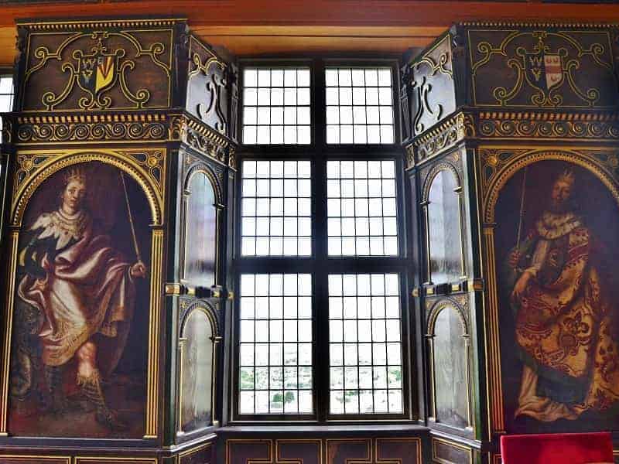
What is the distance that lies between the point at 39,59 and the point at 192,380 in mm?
3428

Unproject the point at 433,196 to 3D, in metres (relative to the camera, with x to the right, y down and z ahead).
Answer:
(1.28, -0.37, 5.27)

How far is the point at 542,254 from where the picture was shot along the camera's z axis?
4.70 metres

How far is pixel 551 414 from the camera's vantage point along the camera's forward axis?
4.50 metres

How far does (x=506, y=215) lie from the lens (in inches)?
187

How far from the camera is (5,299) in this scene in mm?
4619

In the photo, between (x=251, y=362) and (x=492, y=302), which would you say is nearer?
(x=492, y=302)

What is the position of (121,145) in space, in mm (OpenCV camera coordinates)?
(-1762, -806, 4761)

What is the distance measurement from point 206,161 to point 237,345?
1965mm

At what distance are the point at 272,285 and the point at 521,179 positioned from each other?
108 inches

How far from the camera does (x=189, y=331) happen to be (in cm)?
476

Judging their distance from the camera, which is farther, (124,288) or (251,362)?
(251,362)

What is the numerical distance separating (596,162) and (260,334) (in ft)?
12.3

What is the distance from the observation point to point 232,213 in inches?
220

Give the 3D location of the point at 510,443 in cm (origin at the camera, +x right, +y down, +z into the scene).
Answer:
(152, 160, 388)

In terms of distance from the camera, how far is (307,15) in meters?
5.27

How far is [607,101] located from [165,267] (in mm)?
4459

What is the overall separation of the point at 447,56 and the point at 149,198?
320 cm

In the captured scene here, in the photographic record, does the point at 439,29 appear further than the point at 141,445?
Yes

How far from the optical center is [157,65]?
4.86 m

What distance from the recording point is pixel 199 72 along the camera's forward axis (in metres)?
5.12
